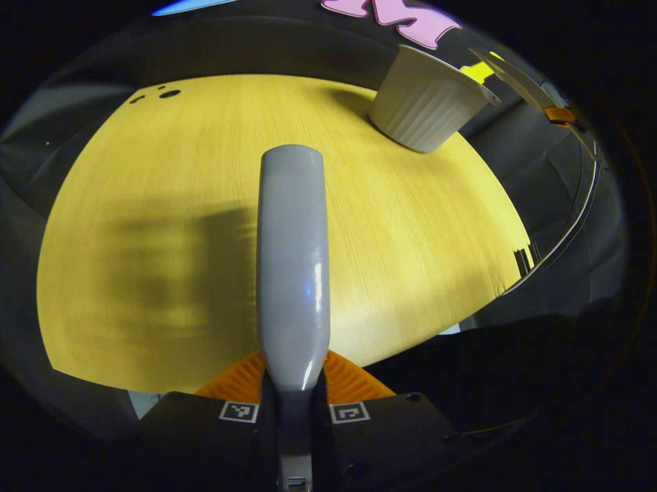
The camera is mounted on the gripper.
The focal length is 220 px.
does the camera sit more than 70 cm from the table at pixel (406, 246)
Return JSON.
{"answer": false}
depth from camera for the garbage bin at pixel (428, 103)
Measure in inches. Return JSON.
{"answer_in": 11.3}
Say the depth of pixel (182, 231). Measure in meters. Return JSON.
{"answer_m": 0.206}
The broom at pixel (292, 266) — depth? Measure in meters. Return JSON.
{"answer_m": 0.105}
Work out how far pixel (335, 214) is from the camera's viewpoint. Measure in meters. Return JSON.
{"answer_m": 0.281}
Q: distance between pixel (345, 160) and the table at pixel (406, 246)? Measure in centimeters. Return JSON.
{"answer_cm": 18.0}
